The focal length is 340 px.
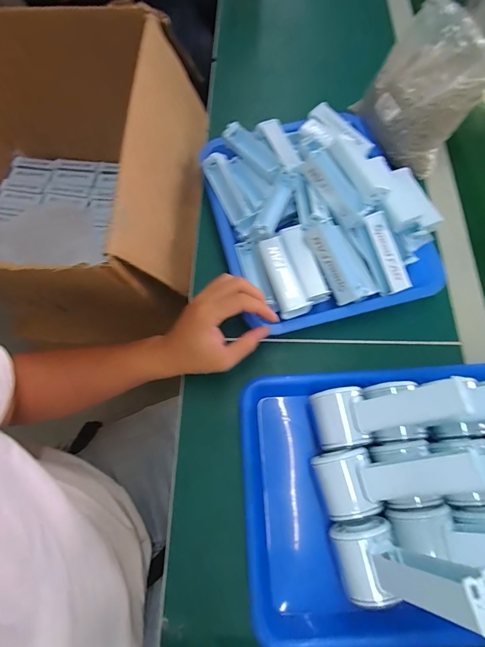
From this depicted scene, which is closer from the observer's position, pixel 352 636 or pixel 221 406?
pixel 352 636

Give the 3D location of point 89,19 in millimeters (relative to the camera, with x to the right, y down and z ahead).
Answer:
(-234, -464, 519)

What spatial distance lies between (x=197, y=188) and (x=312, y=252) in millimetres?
219

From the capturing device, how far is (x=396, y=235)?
1.419ft

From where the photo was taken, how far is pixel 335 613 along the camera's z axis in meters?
0.322

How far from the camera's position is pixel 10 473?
0.861 ft

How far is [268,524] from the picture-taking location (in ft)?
1.207

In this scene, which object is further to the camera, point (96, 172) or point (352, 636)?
point (96, 172)

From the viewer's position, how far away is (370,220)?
1.371ft

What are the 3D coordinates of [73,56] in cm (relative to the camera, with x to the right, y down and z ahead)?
(-30.4, -48.1, 61.2)

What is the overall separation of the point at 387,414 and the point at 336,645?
0.688 ft

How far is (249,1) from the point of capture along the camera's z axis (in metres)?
0.727

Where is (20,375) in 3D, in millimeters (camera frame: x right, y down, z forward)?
(-248, 58, 378)

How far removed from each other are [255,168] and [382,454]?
409mm

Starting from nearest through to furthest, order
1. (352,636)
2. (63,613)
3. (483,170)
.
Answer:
(63,613), (352,636), (483,170)

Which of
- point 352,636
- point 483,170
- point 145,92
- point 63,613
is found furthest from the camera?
point 483,170

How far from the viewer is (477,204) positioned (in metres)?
0.730

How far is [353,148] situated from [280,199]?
11.7cm

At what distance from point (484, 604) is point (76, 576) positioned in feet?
0.983

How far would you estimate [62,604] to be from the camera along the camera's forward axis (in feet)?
0.838

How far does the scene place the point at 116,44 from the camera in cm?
58.2

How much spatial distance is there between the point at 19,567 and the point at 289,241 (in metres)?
0.396

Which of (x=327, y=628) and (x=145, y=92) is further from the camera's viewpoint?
(x=145, y=92)
